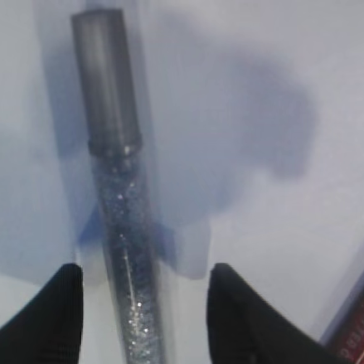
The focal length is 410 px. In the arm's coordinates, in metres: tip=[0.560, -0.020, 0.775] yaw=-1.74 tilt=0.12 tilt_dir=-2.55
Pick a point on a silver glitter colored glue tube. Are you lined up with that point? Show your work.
Silver glitter colored glue tube: at (114, 174)
Where the gripper would land: (145, 291)
Offset right in the picture: about -0.009 m
Offset up in the picture: about 0.038 m
Picture right, in the arm's axes = (cos(yaw), sin(yaw)) = (cos(-1.74), sin(-1.74)) = (-0.168, -0.986)
Picture up, in the arm's axes = (-sin(yaw), cos(yaw)) = (0.986, -0.168)
Move = offset right * picture right + offset up * picture up = -0.009 * (-0.168, -0.986) + 0.038 * (0.986, -0.168) = (0.039, 0.002) m
New position = tip + move = (0.560, -0.020) + (0.039, 0.002) = (0.599, -0.018) m
Distance to move = sqrt(0.039^2 + 0.002^2) = 0.039 m
Lined up (within 0.02 m)? 0.039 >= 0.02, so no
